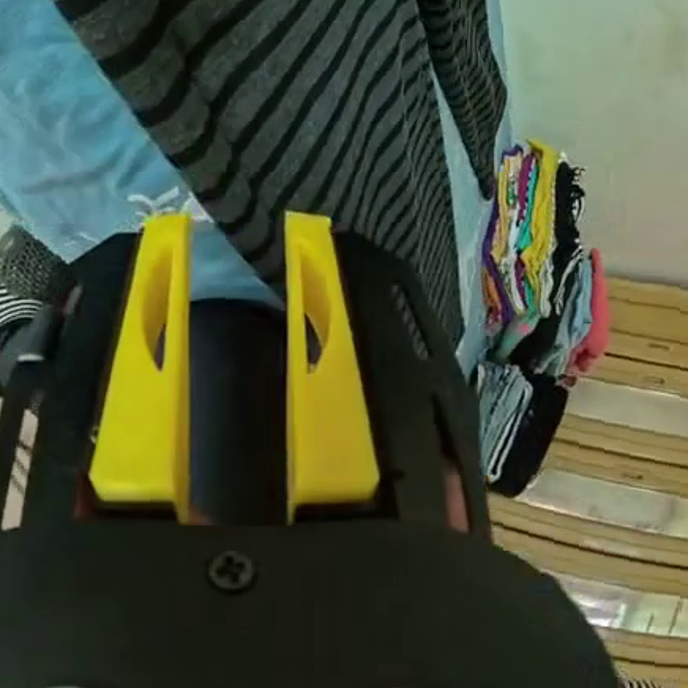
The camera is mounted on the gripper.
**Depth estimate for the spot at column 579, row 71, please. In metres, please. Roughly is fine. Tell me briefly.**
Roughly 1.6 meters from the viewpoint.

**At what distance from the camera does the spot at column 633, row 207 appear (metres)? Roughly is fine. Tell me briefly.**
Somewhere near 2.2 meters.

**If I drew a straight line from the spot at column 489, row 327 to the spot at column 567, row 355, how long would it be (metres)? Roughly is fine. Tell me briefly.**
roughly 0.5 meters

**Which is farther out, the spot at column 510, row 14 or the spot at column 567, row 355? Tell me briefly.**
the spot at column 567, row 355

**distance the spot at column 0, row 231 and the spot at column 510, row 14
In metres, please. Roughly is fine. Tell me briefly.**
They're about 2.0 meters apart.

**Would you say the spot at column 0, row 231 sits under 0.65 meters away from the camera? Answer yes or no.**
No.

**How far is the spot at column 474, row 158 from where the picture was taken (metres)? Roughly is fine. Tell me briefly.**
The camera is 1.2 meters from the spot at column 474, row 158.

